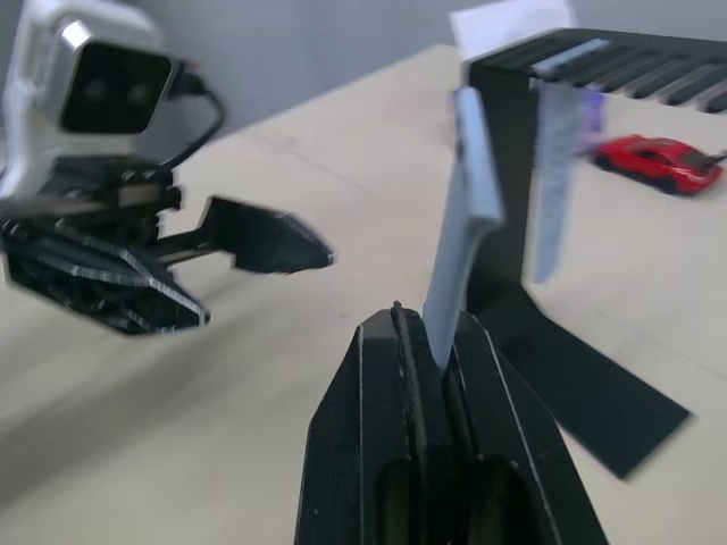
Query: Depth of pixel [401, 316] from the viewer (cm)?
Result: 8.0 centimeters
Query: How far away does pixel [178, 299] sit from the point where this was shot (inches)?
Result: 5.6 inches
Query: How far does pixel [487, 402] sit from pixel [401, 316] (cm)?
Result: 2.3 centimeters
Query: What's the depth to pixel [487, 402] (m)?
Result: 0.063 meters
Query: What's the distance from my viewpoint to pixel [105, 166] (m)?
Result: 0.185 meters
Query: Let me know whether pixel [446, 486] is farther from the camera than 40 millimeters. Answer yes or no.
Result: Yes
